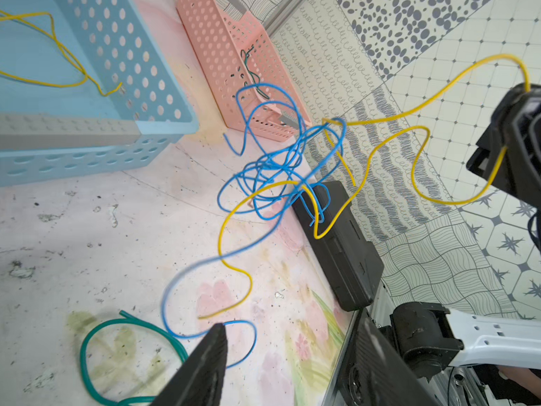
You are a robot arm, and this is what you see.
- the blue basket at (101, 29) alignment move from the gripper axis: left: 7.5 inches, then up: 4.9 inches
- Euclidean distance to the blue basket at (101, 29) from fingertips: 12.5 inches
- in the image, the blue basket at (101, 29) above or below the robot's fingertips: above
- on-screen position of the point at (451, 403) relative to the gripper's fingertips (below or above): below
